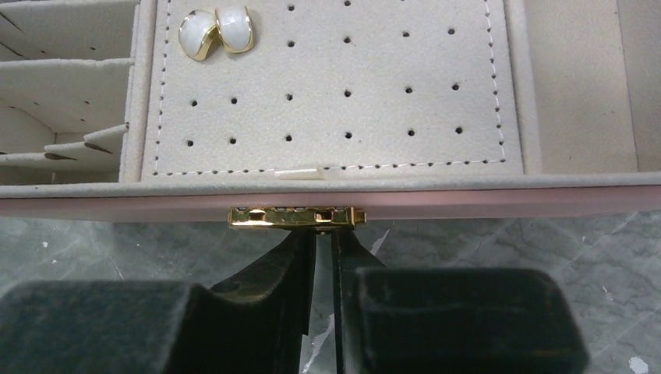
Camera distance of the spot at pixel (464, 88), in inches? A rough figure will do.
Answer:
3in
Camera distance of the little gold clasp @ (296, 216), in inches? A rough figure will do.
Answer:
4in
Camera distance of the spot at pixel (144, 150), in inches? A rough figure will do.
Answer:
4in
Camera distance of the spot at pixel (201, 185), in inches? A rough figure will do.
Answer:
3in
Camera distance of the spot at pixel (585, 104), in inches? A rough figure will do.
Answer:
4in
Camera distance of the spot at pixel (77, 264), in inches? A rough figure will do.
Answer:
7in
